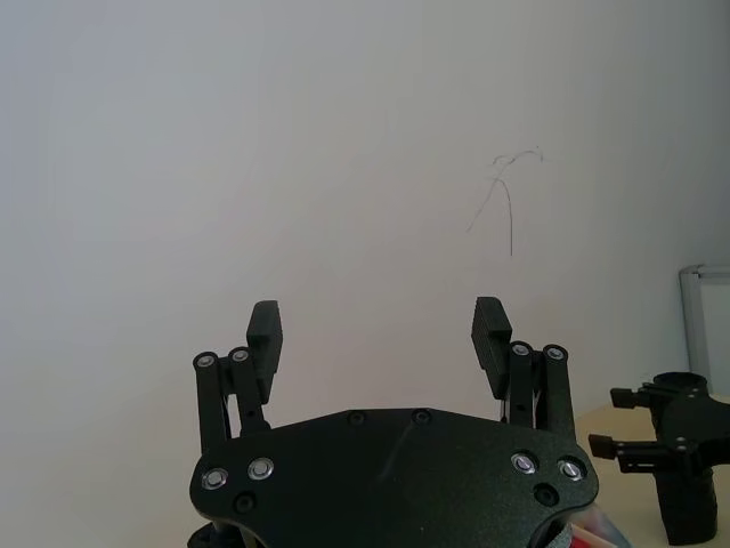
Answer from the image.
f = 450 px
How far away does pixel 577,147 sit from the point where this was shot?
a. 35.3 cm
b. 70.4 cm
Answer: b
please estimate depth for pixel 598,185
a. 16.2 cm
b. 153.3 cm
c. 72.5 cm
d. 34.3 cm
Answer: c
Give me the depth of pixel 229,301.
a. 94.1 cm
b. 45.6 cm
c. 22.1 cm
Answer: b
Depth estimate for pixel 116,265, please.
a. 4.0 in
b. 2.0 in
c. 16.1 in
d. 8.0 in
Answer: c
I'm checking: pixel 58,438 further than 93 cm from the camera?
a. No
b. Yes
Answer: a
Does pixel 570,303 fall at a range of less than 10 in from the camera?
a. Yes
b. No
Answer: b
